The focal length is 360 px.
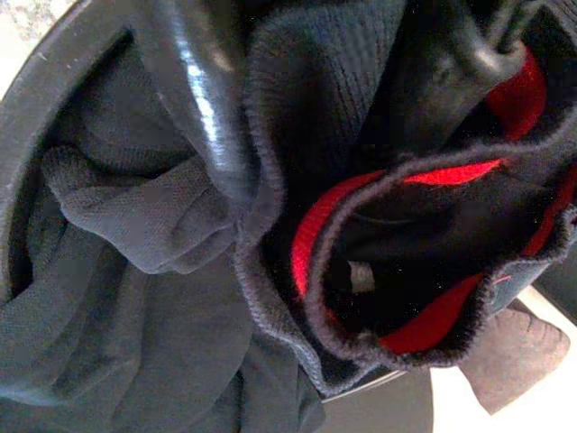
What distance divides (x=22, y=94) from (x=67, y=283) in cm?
5.4

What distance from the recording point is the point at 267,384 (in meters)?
0.208

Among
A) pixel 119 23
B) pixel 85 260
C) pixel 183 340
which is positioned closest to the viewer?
pixel 119 23

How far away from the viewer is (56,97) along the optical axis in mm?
84

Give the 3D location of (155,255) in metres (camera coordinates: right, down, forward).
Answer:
(-0.035, 0.008, 0.093)

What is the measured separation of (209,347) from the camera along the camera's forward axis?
0.176 meters

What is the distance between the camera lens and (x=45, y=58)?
80 millimetres

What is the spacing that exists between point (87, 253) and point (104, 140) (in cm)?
3.8

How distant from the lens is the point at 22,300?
0.326 feet

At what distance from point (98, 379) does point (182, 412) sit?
0.173 ft

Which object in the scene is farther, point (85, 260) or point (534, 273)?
point (85, 260)

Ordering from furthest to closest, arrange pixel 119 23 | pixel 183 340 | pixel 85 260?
pixel 183 340 → pixel 85 260 → pixel 119 23

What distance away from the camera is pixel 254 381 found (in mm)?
205

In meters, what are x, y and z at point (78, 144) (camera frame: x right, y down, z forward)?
(-0.057, -0.021, 0.096)

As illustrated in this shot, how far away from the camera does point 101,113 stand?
93 millimetres

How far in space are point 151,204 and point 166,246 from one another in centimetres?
1.2

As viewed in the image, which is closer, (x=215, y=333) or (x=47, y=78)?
(x=47, y=78)

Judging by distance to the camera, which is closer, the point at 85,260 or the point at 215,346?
the point at 85,260

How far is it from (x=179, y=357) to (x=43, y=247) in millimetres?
88

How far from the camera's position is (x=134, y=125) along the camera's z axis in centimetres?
9.5

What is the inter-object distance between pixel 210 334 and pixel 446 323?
13.5 centimetres

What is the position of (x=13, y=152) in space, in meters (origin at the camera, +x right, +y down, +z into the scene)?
(-0.068, -0.017, 0.087)

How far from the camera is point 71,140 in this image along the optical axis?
0.096m
